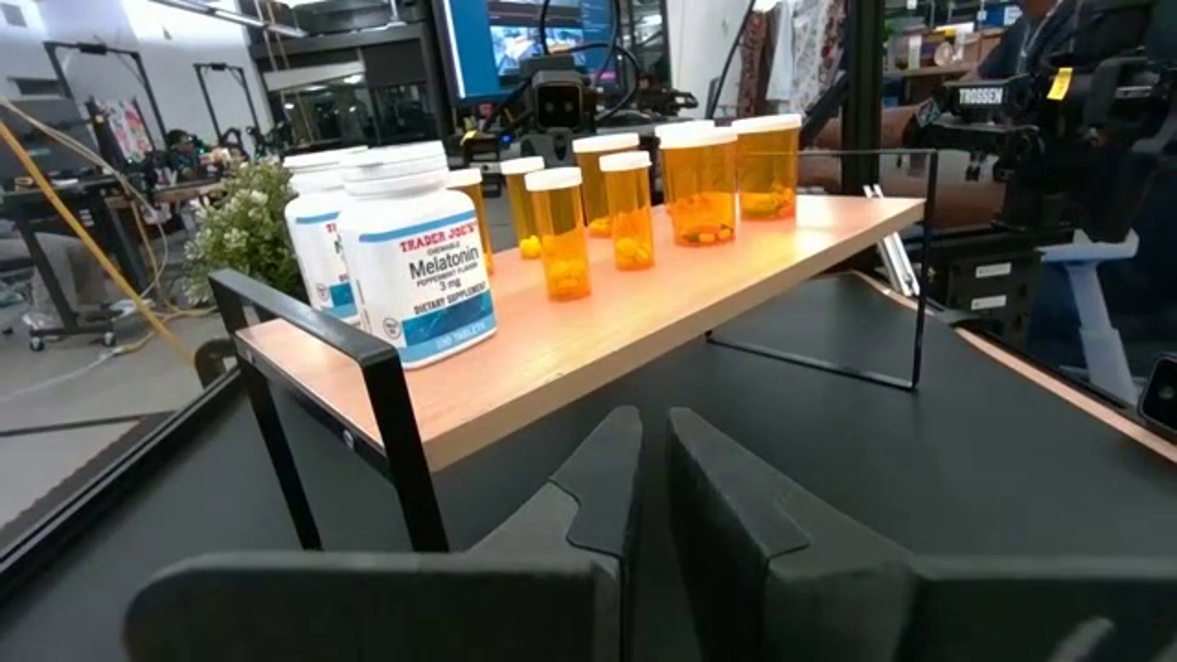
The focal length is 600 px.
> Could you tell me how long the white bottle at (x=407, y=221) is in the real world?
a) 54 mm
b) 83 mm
b
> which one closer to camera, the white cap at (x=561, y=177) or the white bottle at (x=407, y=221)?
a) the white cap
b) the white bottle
b
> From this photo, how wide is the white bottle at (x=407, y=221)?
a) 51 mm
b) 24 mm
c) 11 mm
a
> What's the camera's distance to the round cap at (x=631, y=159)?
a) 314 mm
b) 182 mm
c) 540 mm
a
